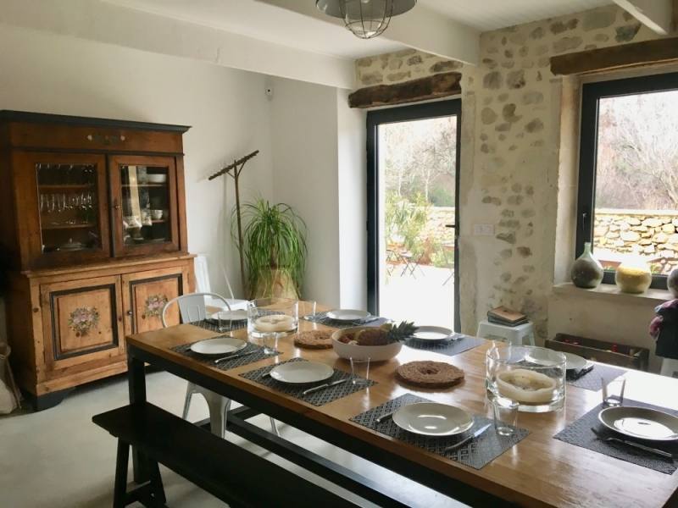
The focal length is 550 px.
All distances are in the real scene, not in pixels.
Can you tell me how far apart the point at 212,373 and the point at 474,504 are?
113 cm

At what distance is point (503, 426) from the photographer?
62.7 inches

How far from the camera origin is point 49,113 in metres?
3.97

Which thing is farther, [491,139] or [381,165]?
[381,165]

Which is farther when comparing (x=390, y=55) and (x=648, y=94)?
(x=390, y=55)

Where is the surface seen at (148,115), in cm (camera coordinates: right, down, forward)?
(-157, -114, 454)

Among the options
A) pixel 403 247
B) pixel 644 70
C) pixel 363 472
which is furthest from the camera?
pixel 403 247

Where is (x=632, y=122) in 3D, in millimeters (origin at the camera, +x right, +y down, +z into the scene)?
(1943, -872, 3635)

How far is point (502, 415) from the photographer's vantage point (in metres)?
1.66

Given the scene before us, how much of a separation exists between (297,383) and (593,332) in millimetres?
2593

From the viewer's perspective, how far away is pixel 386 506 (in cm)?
213

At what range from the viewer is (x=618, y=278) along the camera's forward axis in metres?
3.62

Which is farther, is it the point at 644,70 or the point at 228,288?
the point at 228,288

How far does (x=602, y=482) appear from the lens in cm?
132

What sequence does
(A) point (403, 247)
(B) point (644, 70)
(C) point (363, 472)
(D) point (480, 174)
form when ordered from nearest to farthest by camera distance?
(C) point (363, 472) < (B) point (644, 70) < (D) point (480, 174) < (A) point (403, 247)

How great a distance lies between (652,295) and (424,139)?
217cm

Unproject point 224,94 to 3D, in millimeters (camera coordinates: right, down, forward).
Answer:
(-1060, -1475, 5070)

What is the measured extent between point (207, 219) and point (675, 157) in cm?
371

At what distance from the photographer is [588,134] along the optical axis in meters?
3.82

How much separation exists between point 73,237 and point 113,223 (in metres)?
0.28

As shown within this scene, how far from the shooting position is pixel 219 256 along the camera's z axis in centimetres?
519

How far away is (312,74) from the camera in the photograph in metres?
4.46

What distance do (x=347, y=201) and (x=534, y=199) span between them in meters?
1.73
